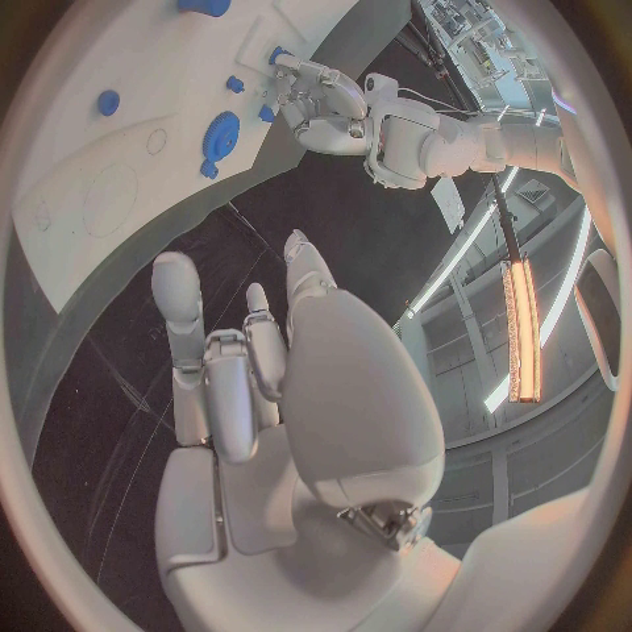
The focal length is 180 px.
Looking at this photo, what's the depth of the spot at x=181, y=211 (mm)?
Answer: About 215 mm
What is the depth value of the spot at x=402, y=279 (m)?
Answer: About 1.116 m
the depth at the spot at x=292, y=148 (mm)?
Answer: About 481 mm
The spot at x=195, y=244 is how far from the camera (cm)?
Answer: About 65.2 cm
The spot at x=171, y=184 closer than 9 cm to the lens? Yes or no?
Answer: No
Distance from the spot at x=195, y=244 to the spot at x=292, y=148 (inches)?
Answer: About 20.1 in
